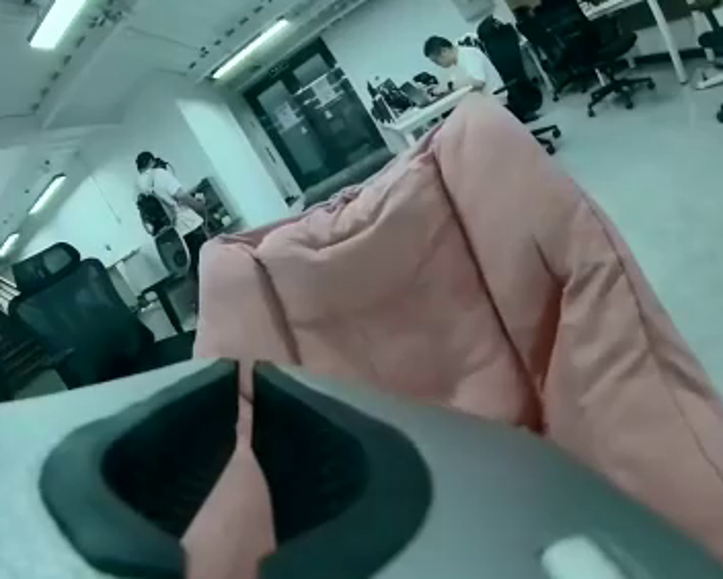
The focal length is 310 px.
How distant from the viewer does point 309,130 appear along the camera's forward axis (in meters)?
4.575

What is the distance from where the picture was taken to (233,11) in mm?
2496

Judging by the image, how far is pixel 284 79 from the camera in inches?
162.83

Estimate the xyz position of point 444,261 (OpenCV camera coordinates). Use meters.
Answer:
(0.135, -0.042, 0.528)

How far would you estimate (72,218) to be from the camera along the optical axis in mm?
3284

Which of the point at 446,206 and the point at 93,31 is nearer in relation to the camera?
the point at 446,206

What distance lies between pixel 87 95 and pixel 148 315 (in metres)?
2.922

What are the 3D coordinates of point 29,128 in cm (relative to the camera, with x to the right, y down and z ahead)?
(-320.9, -149.6, 157.6)

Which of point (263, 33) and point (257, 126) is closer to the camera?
point (263, 33)

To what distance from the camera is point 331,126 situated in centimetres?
457.3

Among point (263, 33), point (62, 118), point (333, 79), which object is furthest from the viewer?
point (333, 79)

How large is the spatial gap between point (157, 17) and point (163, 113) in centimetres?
128.7

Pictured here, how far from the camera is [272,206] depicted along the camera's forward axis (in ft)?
13.923

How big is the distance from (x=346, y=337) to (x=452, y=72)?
8.487 ft

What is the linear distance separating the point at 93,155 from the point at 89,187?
52.9 centimetres

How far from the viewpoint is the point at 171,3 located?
67.36 inches

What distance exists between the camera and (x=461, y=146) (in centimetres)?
48.2

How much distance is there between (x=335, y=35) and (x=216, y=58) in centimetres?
207.1

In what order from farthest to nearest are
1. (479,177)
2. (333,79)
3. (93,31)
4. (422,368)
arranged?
(333,79)
(93,31)
(422,368)
(479,177)

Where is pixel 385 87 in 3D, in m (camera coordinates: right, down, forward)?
(0.389, -2.111, 2.979)

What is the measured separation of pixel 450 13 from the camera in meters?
3.896

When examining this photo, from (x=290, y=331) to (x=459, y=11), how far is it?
5751 millimetres

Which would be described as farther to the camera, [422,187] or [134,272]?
[134,272]
